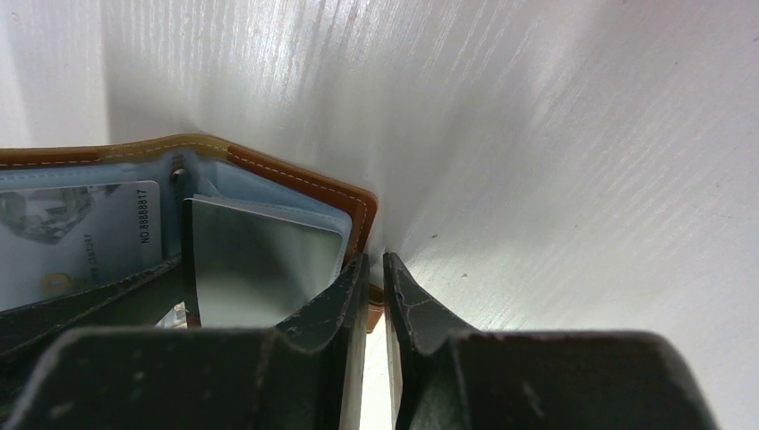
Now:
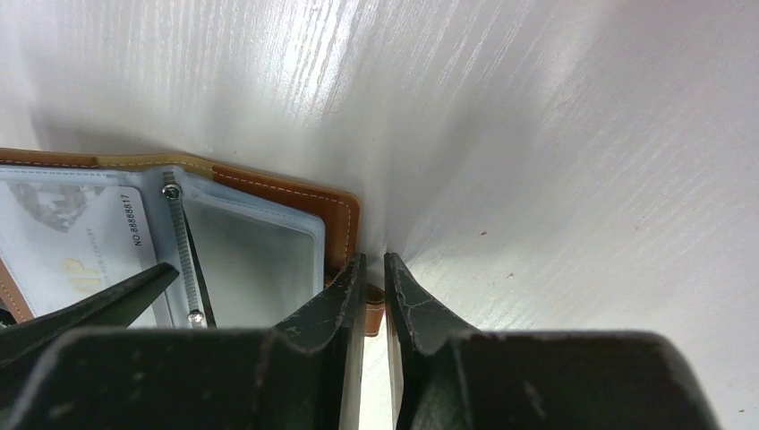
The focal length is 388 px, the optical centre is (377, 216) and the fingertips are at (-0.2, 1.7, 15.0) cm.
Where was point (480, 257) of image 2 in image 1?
[475, 253]
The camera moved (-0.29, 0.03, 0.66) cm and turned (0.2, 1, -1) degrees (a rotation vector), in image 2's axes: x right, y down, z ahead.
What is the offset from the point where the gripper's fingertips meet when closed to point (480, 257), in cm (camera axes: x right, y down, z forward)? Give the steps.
In image 1: (475, 253)
Lens distortion: small
With the camera's turn undone = (475, 253) rotated by (-0.2, -1, 1) degrees = (467, 256)
Parallax in x = 467 - 480 = -13 px
Pixels from centre = 467 - 377 = 90 px
Depth = (focal length × move right - pixels from centre × move ahead) / parallax = (388 × (-0.29) - 90 × 0.66) / (-13) = (-112.52 - 59.4) / (-13) = -171.92 / (-13) = 13.2 cm
Right of the camera = (x - centre x) × depth / focal length = (480 - 377) × 13.2 / 388 = 3.5 cm
Down from the camera = (y - centre y) × depth / focal length = (257 - 216) × 13.2 / 388 = 1.4 cm
From the fingertips = (right, down, depth) - fingertips = (3.5, 1.4, 13.2) - (-0.2, 1.7, 15.0) = (3.7, -0.3, -1.8) cm
Between the fingers? maybe
